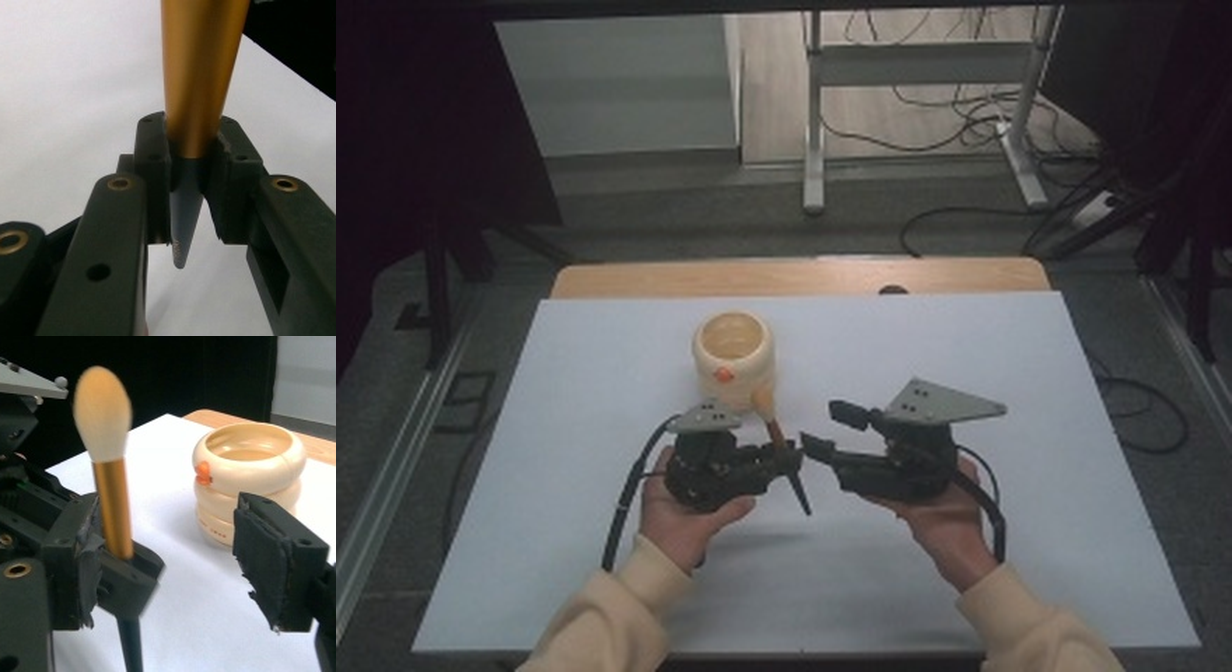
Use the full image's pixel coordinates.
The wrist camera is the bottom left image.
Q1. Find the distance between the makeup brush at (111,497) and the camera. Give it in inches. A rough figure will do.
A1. About 5 in.

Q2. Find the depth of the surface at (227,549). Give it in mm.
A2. About 319 mm.

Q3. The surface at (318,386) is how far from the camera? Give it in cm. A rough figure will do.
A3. About 164 cm.

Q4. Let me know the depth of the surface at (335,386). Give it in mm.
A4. About 1602 mm.

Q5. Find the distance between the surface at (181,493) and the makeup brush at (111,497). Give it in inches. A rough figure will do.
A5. About 11 in.

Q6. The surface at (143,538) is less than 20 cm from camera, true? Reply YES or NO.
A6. NO.

